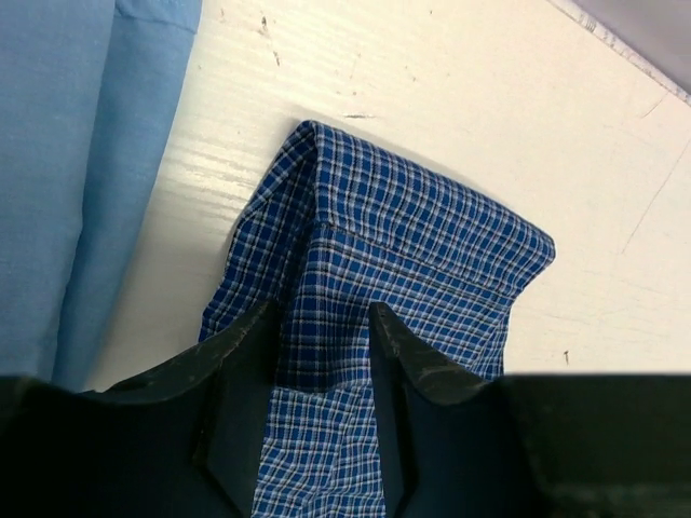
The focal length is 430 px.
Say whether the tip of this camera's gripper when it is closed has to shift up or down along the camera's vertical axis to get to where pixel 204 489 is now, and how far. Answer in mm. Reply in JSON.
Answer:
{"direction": "down", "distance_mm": 23}

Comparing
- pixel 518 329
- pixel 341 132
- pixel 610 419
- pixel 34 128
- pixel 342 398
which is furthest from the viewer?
pixel 518 329

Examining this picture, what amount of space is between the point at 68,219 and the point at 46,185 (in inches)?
0.42

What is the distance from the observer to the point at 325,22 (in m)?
0.148

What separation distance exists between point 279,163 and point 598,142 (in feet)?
0.603

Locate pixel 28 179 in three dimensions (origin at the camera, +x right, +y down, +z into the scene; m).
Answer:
(-0.072, -0.020, 0.098)

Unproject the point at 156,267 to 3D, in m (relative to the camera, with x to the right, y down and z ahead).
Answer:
(-0.060, 0.001, 0.140)

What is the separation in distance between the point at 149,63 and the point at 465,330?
0.165m

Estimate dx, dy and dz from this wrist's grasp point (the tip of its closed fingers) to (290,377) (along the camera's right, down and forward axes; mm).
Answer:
(-11, 24, 3)

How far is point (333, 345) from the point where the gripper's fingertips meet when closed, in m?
0.017

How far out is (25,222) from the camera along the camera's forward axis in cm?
10.1

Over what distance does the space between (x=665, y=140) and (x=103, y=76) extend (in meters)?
0.302

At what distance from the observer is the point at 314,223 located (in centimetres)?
14.6

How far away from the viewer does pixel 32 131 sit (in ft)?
0.319

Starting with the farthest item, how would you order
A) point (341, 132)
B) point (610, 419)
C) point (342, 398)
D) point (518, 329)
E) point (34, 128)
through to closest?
point (518, 329), point (342, 398), point (341, 132), point (34, 128), point (610, 419)

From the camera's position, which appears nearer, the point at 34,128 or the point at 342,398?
the point at 34,128

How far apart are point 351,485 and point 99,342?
0.401 ft

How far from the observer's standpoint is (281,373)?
0.504 feet

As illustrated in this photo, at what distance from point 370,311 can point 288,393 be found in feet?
0.170

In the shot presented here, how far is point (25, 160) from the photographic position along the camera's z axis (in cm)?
9.6

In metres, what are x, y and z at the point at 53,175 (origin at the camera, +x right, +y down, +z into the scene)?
(-0.068, -0.021, 0.100)

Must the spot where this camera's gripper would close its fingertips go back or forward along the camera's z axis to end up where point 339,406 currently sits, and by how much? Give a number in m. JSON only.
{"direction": "forward", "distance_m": 0.025}

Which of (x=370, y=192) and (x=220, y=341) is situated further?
(x=370, y=192)

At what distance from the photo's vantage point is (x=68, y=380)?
124 mm

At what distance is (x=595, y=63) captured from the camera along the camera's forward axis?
0.706 feet

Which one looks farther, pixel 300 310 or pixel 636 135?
pixel 636 135

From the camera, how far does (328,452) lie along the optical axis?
17.6 centimetres
